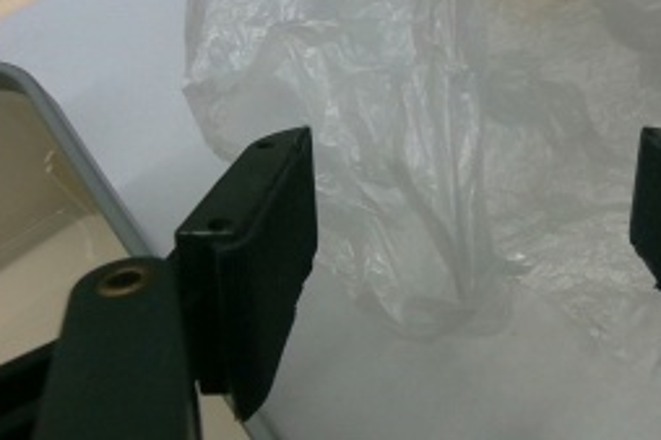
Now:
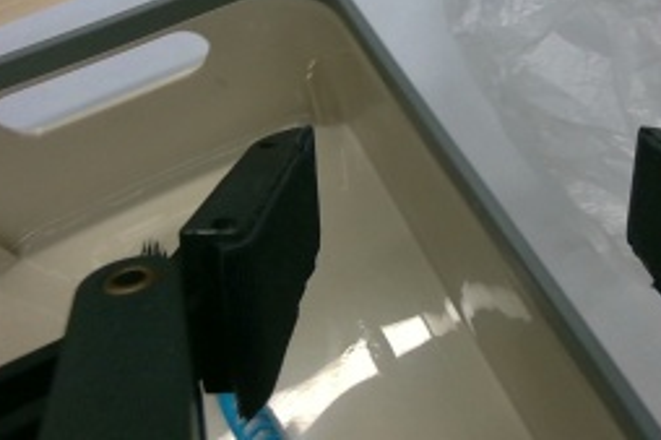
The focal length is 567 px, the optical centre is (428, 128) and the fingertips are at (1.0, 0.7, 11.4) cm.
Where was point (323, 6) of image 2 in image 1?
[23, 97]
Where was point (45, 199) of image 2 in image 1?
out of view
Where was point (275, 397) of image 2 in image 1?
out of view
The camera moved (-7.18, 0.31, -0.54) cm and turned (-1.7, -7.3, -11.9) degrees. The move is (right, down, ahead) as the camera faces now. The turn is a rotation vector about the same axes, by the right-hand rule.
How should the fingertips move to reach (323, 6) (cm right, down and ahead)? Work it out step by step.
In image 1: (23, 97)
Lens distortion: small
Corrected for the turn = (23, 97) rotated by (1.7, 7.3, 11.9) degrees = (137, 13)
Shift in x = 137 - 323 = -186 px
Pixels from centre = 137 - 428 = -291 px
Depth = (focal length × move right - pixels from centre × move ahead) / shift = (567 × (-7.18) - (-291) × (-0.54)) / (-186) = (-4071.06 - 157.14) / (-186) = -4228.2 / (-186) = 22.7 cm
Right of the camera = (x - centre x) × depth / focal length = (323 - 428) × 22.7 / 567 = -4.2 cm
Down from the camera = (y - centre y) × depth / focal length = (6 - 128) × 22.7 / 567 = -4.9 cm
From the fingertips = (right, down, depth) - fingertips = (-4.2, -4.9, 22.7) - (1.0, 0.7, 11.4) = (-5.2, -5.6, 11.3) cm
Between the fingers? no
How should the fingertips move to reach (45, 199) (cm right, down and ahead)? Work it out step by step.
In image 1: out of view, so can't triangulate
Depth ≈ 24.3 cm
Right of the camera ≈ -16.6 cm
Down from the camera ≈ 3.1 cm
From the fingertips = (right, down, depth) - fingertips = (-16.6, 3.1, 24.3) - (1.0, 0.7, 11.4) = (-17.6, 2.4, 12.9) cm
Between the fingers? no
